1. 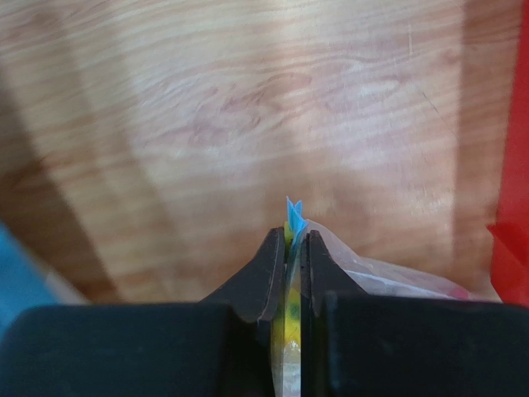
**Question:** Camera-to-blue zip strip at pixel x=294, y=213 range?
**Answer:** 139 millimetres

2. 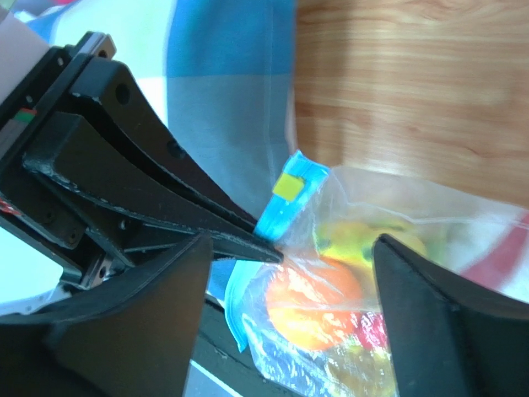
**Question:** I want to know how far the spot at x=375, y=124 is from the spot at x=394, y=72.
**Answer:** 49 millimetres

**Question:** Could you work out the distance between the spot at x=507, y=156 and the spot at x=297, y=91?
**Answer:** 213 millimetres

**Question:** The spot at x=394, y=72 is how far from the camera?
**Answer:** 313 millimetres

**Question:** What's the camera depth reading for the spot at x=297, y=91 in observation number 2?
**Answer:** 385 millimetres

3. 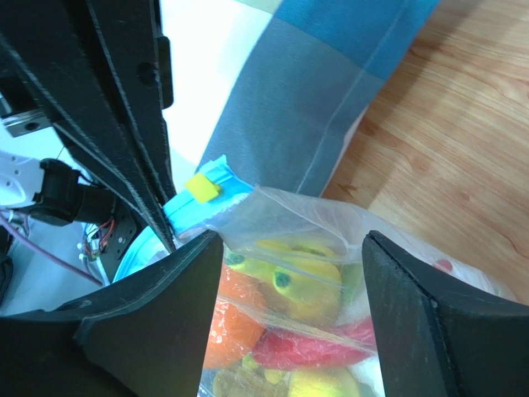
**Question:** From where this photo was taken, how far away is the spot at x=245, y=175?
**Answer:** 303 millimetres

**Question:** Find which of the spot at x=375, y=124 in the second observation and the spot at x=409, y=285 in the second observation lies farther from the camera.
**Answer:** The spot at x=375, y=124 in the second observation

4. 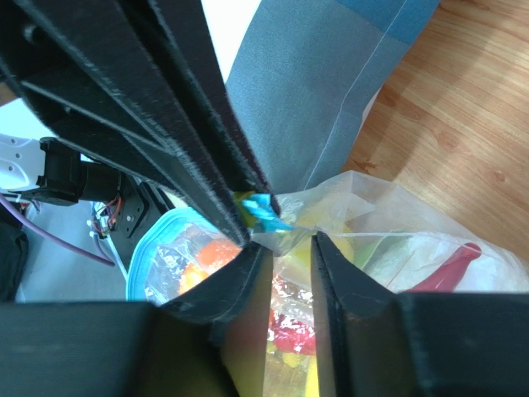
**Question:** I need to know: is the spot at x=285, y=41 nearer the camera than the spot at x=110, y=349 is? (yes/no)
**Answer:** No

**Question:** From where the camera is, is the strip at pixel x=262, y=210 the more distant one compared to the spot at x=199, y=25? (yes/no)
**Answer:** Yes

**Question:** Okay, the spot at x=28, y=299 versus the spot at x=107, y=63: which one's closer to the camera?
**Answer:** The spot at x=107, y=63

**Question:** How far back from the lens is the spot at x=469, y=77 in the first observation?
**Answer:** 196 millimetres

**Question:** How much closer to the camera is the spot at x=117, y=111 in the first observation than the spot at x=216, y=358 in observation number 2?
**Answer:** 343 millimetres

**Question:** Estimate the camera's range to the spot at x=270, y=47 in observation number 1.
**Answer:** 198 millimetres

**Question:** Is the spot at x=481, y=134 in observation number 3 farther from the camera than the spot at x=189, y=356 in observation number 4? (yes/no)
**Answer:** Yes

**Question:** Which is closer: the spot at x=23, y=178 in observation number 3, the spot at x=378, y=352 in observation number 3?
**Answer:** The spot at x=378, y=352 in observation number 3

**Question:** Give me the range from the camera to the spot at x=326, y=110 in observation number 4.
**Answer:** 263 millimetres

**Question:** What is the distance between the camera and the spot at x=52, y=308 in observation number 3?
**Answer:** 717 millimetres

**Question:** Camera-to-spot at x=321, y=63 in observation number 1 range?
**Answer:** 199 millimetres

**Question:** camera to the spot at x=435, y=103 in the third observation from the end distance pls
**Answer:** 295 millimetres

